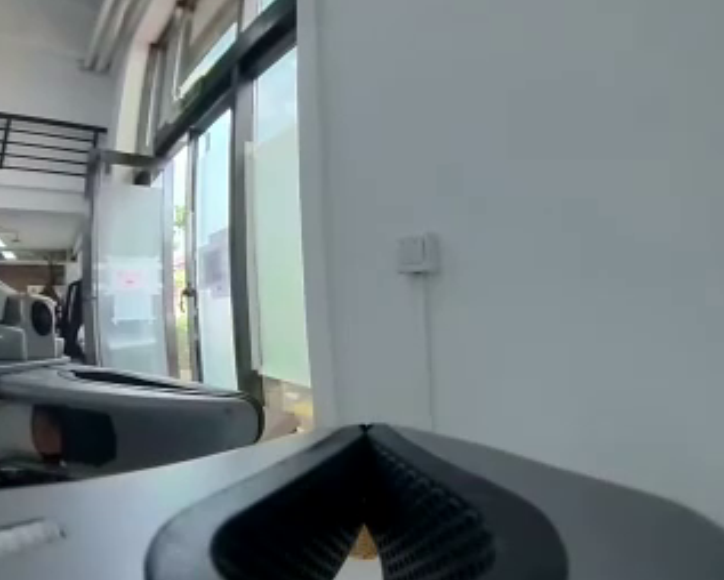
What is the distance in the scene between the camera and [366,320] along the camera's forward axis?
894 mm

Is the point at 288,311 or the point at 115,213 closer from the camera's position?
the point at 288,311

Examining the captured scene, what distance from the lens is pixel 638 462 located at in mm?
483

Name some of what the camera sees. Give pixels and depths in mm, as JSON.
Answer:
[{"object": "white wall", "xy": [674, 145], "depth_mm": 413}]

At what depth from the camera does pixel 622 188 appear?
1.584 ft

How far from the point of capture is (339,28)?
0.904 meters

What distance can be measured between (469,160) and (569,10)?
1.229 ft

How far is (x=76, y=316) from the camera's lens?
374.9 cm

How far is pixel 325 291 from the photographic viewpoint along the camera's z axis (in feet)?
3.220

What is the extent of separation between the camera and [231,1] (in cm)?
234.1

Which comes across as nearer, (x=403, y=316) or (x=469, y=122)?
(x=469, y=122)

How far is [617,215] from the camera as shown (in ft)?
1.619

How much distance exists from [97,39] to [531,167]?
6.264 meters

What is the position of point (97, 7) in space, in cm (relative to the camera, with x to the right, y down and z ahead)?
(-426.0, -433.3, 363.0)

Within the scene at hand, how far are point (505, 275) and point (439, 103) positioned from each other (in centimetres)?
41.2

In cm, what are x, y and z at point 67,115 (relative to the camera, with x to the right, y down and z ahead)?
(-469.0, -264.0, 409.1)

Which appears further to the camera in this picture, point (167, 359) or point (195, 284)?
point (167, 359)

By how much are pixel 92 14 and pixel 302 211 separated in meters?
6.332
